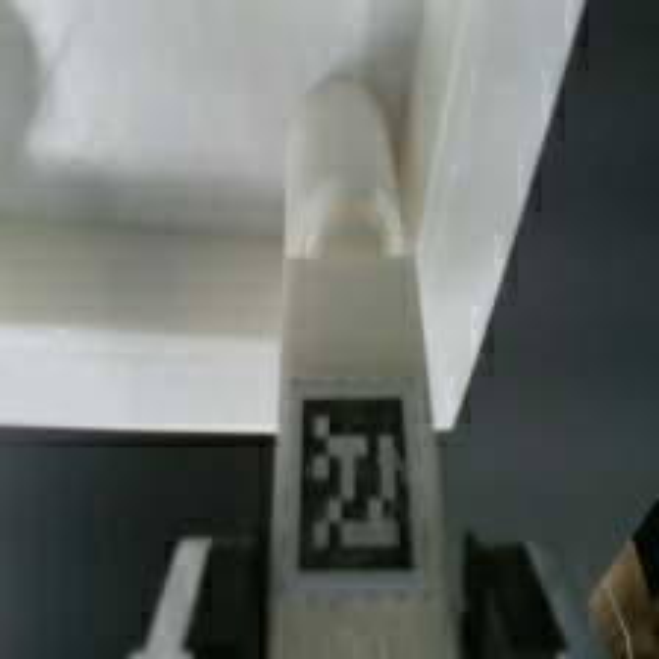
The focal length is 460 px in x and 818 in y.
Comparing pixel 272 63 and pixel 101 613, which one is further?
pixel 101 613

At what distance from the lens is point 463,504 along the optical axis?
240 mm

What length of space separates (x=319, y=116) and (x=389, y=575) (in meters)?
0.080

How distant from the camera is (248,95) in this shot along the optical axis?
13.2 centimetres

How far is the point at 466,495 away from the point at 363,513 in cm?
18.0

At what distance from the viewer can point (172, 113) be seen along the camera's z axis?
133 mm

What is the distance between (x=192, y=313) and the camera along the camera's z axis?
13.9 cm

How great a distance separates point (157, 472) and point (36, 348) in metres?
0.085

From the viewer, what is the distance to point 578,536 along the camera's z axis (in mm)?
261

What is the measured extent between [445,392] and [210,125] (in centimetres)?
8.9

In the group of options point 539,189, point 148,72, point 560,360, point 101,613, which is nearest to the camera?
point 148,72

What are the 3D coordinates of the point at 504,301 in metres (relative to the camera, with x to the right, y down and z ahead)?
(0.065, -0.005, 0.178)

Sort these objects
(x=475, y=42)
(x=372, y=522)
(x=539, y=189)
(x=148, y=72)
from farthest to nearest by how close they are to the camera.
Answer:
(x=539, y=189) > (x=148, y=72) > (x=475, y=42) > (x=372, y=522)

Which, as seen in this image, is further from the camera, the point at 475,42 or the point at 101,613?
the point at 101,613

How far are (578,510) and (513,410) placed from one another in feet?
0.238

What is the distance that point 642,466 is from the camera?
0.772 feet

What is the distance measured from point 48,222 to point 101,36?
44 mm

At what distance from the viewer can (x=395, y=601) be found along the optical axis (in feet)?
0.219

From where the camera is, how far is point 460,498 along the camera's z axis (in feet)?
0.779

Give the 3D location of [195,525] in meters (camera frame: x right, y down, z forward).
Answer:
(-0.070, 0.057, 0.234)

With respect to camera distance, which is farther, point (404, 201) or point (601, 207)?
point (601, 207)

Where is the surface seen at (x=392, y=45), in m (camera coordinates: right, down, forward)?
(0.016, -0.043, 0.128)

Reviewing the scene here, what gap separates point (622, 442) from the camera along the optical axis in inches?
8.81
